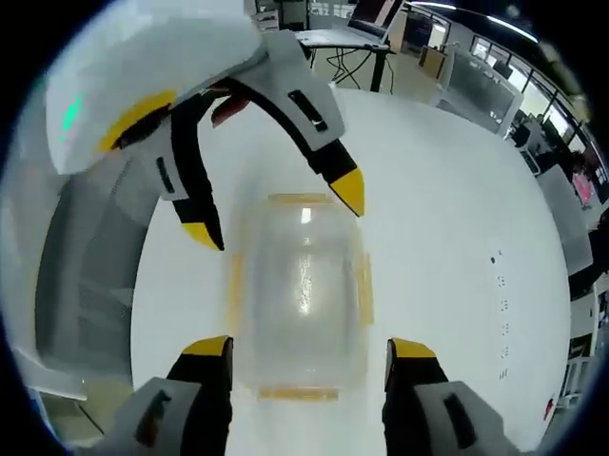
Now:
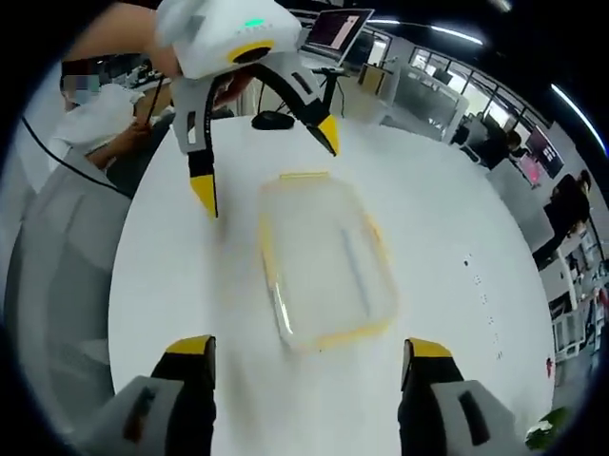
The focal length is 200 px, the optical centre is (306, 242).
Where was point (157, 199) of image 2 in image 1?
hidden
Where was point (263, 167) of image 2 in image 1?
hidden
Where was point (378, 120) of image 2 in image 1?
[434, 102]
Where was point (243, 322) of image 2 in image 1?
[252, 267]
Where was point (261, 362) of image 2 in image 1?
[259, 306]
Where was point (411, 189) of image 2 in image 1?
[448, 172]
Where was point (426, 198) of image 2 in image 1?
[464, 184]
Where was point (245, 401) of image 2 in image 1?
[236, 339]
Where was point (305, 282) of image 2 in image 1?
[317, 241]
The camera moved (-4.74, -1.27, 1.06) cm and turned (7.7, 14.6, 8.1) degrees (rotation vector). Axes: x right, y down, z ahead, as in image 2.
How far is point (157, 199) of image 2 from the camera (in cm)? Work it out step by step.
Match in image 1: hidden, so can't triangulate
Estimated depth ~ 26.6 cm
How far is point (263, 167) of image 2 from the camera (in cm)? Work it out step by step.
Match in image 1: hidden, so can't triangulate
Estimated depth ~ 33.3 cm
